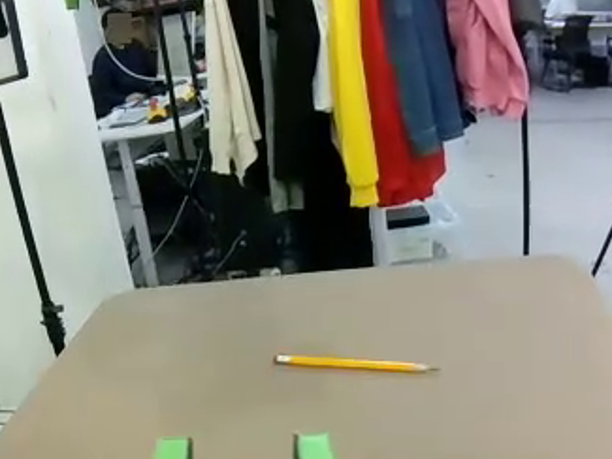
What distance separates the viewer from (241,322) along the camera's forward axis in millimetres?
746

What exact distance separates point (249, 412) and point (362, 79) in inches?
49.84

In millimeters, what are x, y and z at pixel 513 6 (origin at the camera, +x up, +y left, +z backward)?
(625, -584, -1789)

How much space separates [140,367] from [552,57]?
18.663 ft

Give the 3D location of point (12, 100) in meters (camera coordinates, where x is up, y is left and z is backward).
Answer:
(0.350, 0.758, -1.653)

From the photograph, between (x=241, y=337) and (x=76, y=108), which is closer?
(x=241, y=337)

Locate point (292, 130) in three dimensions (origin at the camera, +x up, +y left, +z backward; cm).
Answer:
(26.5, 3.3, -182.2)

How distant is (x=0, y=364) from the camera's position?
1693mm

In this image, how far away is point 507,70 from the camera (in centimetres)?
175.6

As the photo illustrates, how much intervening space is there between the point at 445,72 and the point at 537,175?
254.8 cm

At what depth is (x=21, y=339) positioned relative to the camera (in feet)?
5.739

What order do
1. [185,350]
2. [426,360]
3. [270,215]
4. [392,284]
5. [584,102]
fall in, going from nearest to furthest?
[426,360] < [185,350] < [392,284] < [270,215] < [584,102]

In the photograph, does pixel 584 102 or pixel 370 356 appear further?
pixel 584 102

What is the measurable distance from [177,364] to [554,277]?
431 millimetres

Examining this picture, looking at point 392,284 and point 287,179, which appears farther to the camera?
point 287,179

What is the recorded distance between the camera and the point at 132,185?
10.689 ft

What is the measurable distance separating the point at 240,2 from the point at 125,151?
158.0 centimetres

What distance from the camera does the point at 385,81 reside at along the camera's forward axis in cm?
175.3

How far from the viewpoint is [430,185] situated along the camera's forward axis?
6.233 feet

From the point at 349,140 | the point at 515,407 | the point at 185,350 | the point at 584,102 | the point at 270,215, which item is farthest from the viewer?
the point at 584,102

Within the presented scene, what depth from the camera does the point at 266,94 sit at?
182.7cm

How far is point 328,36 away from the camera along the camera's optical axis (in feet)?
5.588

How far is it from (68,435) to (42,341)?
1.373 meters
